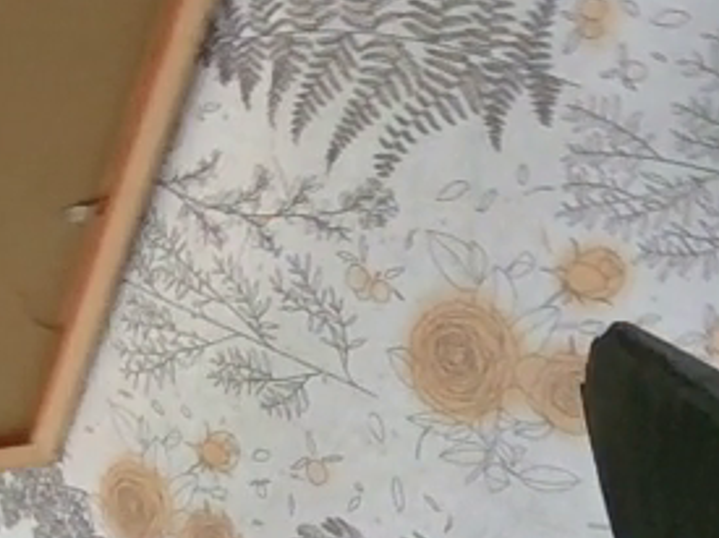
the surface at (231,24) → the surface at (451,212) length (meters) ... 0.116
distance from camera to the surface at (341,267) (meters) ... 0.416
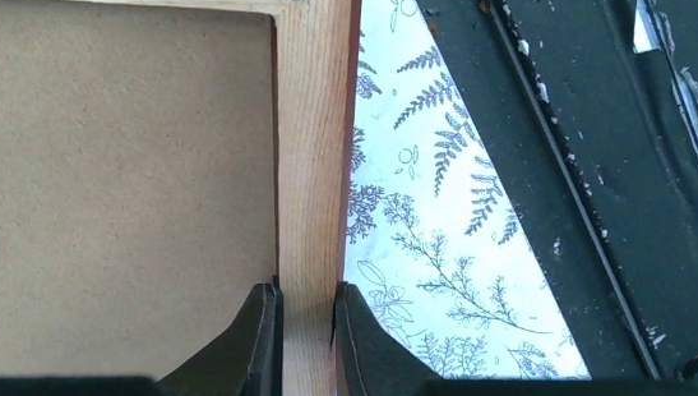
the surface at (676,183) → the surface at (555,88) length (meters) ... 0.088
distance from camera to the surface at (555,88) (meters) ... 0.284
